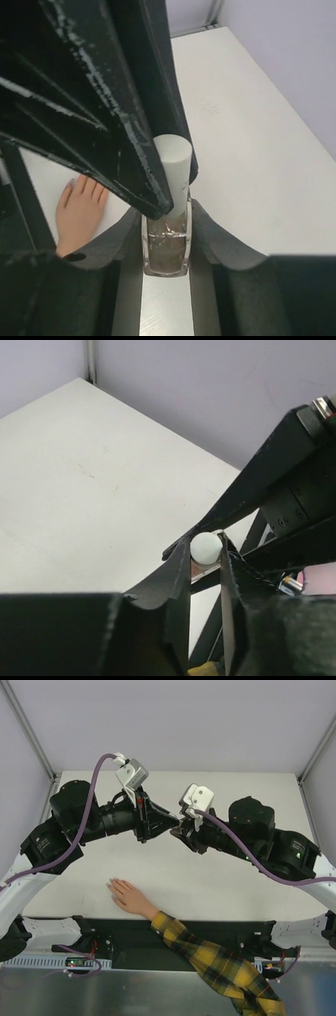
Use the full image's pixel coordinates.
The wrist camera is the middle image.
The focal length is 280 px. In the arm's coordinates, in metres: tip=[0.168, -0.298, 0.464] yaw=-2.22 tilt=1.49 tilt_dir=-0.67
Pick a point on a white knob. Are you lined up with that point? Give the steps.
White knob: pixel (206, 547)
Going straight down, the gripper lands at: (139, 654)
Gap right in the picture ≈ -0.004 m
Gap up in the picture ≈ -0.008 m, ignoring height (the point only appears above the landing spot because of the viewpoint)
Picture right, in the arm's axes = (cos(yaw), sin(yaw)) = (cos(-2.22), sin(-2.22)) = (-0.605, -0.797)
Picture up, in the arm's axes = (-sin(yaw), cos(yaw)) = (0.797, -0.605)
Move = gap right * picture right + gap up * picture up = -0.004 * (-0.605, -0.797) + (-0.008) * (0.797, -0.605) = (-0.004, 0.008) m
New position = tip + move = (0.168, -0.298) + (-0.004, 0.008) = (0.164, -0.290) m
Distance to move = sqrt((-0.004)^2 + 0.008^2) = 0.009 m
Lined up (within 0.02 m)? 0.009 < 0.02, so yes
